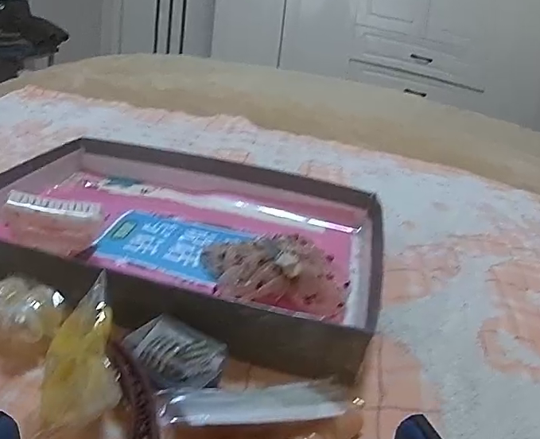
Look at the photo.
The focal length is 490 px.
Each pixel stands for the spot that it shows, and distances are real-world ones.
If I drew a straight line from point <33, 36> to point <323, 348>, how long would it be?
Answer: approx. 251.8 cm
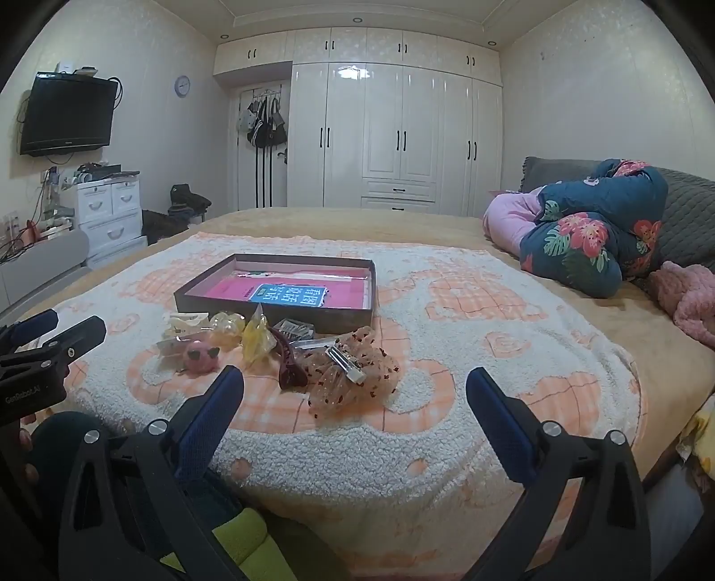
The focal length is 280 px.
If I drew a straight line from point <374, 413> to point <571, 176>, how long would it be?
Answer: approx. 196.4 cm
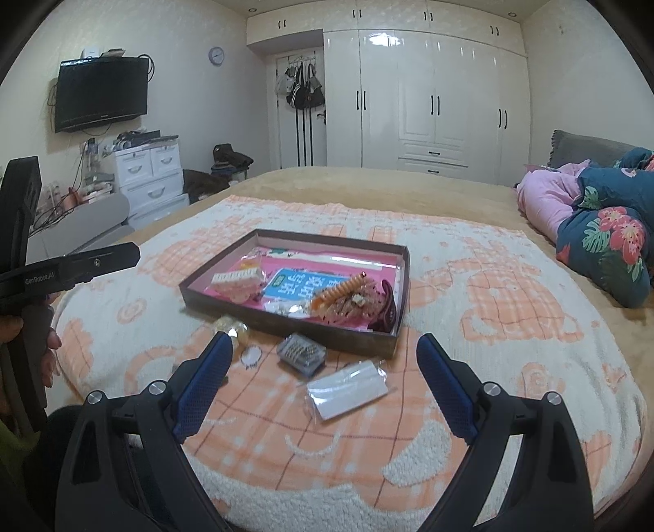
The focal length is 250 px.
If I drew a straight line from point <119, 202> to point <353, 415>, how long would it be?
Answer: approx. 152.9 cm
